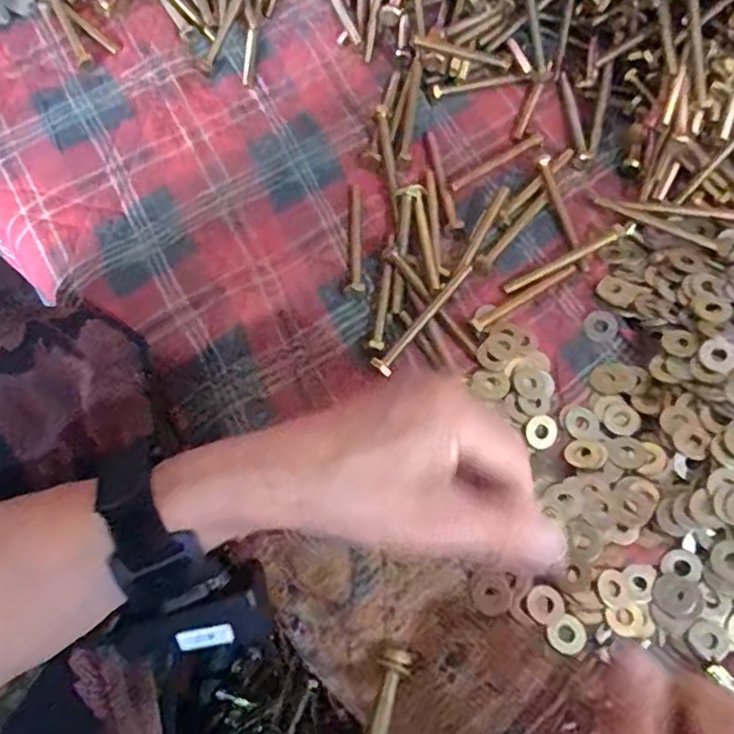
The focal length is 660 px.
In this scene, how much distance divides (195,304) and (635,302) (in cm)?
26.8

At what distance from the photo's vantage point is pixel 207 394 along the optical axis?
36.1 centimetres

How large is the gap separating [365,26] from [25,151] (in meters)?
0.26

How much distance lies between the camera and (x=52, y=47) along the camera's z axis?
455 mm

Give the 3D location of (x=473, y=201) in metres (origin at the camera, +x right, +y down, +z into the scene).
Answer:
(0.068, -0.108, 0.444)

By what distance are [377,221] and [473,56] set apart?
0.15 meters

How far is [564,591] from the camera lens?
34.5 centimetres

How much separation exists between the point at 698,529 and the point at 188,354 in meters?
0.29

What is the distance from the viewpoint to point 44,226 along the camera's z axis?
0.41 m

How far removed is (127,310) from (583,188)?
310mm

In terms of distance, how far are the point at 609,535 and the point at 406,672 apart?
0.423 feet

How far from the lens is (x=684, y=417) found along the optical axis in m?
0.37

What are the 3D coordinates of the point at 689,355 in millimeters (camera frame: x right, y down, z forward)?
(181, -6, 391)

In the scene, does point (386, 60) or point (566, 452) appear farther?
point (386, 60)

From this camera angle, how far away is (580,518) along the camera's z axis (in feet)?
1.17

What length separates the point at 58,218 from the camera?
40.9 cm

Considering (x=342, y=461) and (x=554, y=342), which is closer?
(x=342, y=461)

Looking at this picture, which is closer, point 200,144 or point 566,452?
point 566,452

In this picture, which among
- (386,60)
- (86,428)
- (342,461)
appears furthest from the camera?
(386,60)

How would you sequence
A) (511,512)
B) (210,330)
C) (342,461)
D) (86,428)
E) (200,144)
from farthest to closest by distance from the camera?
(200,144) > (210,330) > (86,428) > (511,512) > (342,461)

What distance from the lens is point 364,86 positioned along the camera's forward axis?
0.48 metres

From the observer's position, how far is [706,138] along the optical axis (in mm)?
454

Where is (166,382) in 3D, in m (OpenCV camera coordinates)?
(-0.110, 0.009, 0.350)
